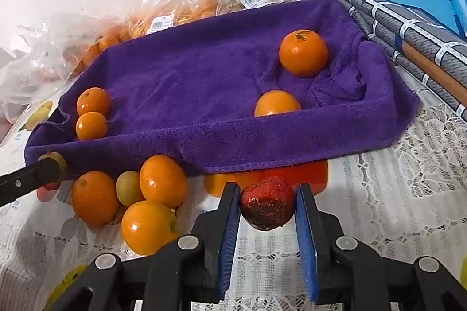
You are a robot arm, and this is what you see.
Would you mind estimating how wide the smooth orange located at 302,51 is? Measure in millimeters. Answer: 42 mm
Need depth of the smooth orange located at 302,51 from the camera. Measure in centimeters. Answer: 21.8 cm
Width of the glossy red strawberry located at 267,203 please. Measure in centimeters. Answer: 2.2 cm
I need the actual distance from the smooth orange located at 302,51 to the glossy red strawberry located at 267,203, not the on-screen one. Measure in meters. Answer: 0.149 m
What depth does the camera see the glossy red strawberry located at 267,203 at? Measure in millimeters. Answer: 102 mm
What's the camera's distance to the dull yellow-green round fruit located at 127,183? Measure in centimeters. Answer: 16.3 cm
